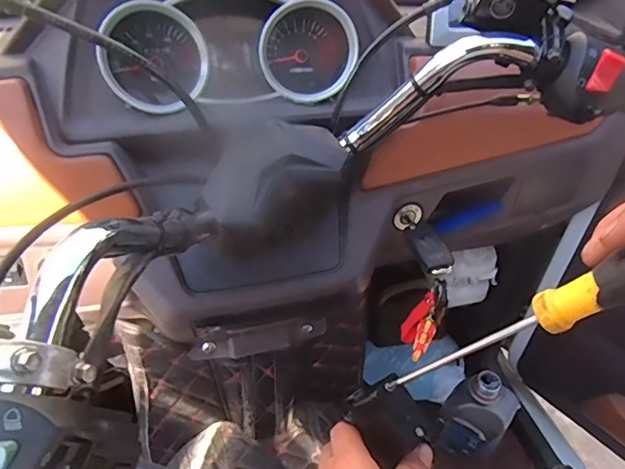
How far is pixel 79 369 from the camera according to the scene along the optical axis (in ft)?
0.873

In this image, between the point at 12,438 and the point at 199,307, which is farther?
the point at 199,307

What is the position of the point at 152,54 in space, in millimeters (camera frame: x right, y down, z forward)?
(-148, -168, 500)

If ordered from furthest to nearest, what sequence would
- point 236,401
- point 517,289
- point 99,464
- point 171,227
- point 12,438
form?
point 517,289, point 236,401, point 171,227, point 99,464, point 12,438

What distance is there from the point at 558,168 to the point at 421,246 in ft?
0.678

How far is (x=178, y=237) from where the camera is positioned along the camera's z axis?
1.302 ft

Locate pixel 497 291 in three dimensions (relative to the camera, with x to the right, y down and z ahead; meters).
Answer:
(0.353, 0.108, 0.978)

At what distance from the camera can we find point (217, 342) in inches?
25.49

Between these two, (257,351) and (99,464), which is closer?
(99,464)

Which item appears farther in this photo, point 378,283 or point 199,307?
point 378,283

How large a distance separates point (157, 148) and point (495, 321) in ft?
2.462

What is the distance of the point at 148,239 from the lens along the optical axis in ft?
1.178

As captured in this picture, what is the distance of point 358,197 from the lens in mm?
529

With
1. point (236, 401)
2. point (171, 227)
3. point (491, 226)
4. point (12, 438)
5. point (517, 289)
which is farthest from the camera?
point (517, 289)

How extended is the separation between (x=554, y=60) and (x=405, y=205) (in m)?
0.212

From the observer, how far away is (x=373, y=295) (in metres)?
1.019

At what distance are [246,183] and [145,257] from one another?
0.362 feet

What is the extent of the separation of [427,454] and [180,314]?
0.821 ft

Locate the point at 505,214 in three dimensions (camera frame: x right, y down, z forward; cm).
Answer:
(22.6, -2.3, 60.0)

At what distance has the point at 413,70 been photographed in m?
0.530

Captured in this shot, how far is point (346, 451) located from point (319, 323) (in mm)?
287

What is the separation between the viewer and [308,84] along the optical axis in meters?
0.538

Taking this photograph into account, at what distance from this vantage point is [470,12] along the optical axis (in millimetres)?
417
